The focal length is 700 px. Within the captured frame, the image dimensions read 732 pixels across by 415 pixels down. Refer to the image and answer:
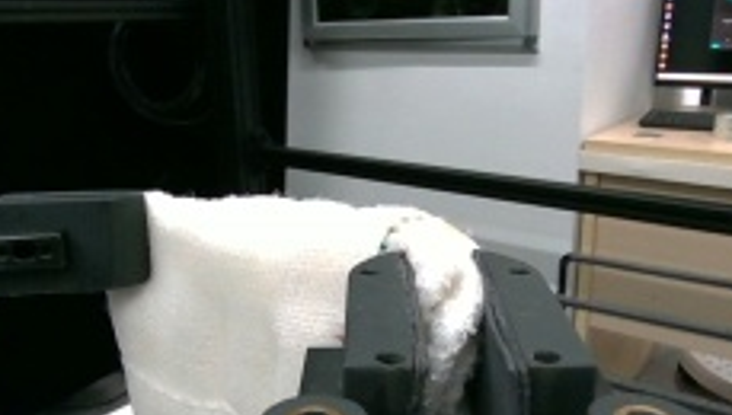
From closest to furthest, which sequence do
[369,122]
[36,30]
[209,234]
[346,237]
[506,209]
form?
[346,237]
[209,234]
[36,30]
[506,209]
[369,122]

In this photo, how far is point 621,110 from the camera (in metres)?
1.597

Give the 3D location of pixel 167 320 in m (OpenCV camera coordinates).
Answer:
(-0.051, 0.030, 0.180)

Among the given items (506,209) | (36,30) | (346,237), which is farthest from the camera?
(506,209)

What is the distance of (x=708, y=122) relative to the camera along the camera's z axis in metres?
1.481

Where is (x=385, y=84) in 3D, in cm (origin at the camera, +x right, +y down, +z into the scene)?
(4.7, -29.2, 169.7)

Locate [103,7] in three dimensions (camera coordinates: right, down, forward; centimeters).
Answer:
(-52.5, -39.8, 143.6)

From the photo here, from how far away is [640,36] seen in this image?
1617mm

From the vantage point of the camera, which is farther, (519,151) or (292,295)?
(519,151)

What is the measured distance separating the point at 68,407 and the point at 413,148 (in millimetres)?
1142

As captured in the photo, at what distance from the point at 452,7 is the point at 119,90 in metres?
0.747

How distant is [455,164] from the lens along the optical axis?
1616 millimetres

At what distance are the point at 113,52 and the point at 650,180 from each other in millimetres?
1140

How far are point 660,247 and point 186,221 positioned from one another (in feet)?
4.588

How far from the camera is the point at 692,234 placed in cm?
136.1

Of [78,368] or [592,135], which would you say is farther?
[78,368]

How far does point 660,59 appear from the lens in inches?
67.14

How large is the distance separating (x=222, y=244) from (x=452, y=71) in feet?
4.789

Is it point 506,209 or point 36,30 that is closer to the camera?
point 36,30

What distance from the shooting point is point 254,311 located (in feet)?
0.518

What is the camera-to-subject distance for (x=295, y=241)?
146mm

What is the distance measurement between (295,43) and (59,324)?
3.029ft

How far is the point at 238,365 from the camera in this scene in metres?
0.165
